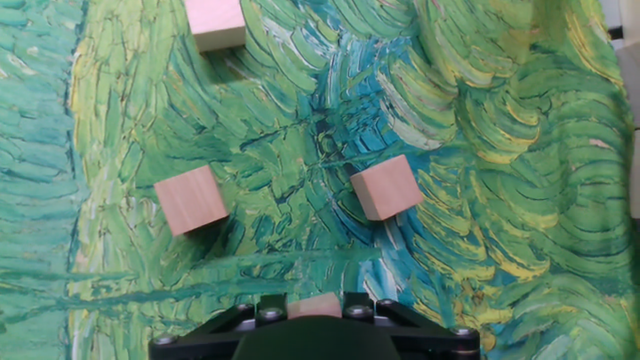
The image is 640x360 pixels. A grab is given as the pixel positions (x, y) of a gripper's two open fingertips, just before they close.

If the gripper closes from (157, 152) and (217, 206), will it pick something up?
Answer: No

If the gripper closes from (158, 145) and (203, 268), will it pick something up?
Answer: Yes

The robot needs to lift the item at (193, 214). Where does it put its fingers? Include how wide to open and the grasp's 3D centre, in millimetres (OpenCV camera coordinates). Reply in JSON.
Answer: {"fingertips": [[151, 217], [239, 184]], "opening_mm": 53, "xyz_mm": [-75, 15, 266]}

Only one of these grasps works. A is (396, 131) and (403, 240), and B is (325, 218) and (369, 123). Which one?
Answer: A

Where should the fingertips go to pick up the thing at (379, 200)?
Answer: [[343, 204], [417, 173]]

